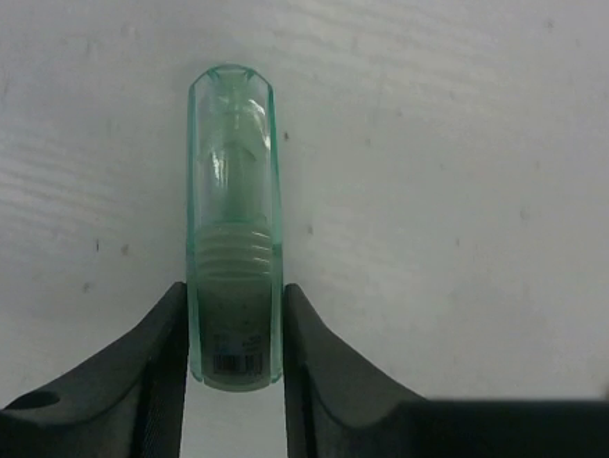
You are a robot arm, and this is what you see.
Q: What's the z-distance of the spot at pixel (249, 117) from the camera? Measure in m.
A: 0.125m
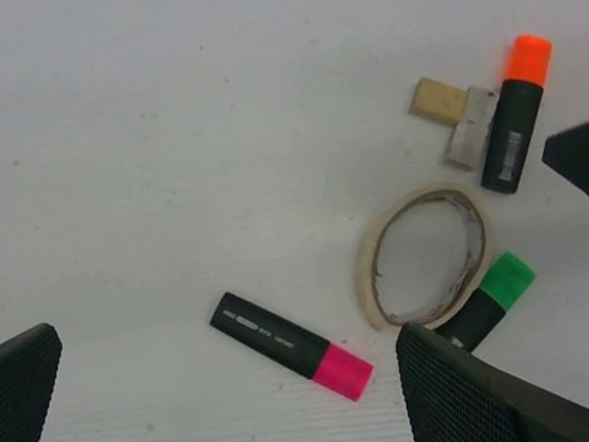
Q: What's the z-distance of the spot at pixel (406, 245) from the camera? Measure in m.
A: 0.380m
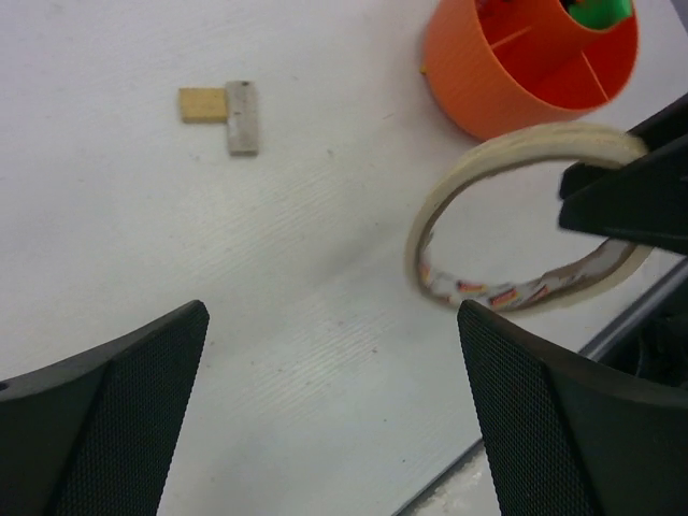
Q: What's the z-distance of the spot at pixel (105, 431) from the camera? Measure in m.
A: 0.090m
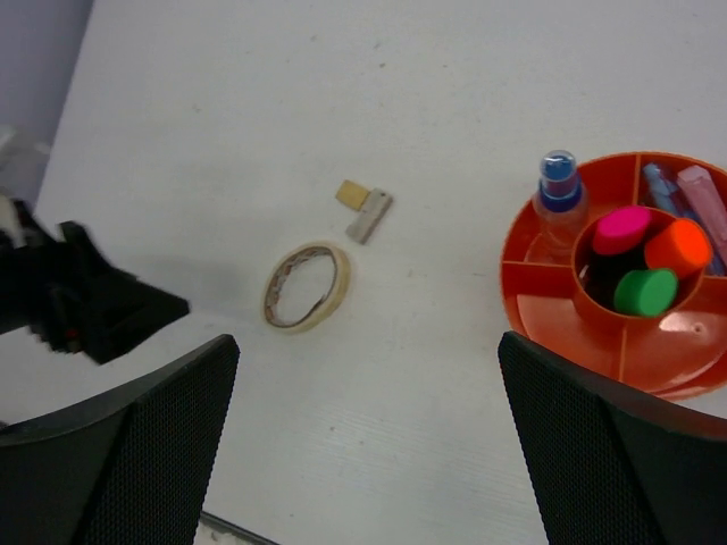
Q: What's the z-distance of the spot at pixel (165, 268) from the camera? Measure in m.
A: 0.545m
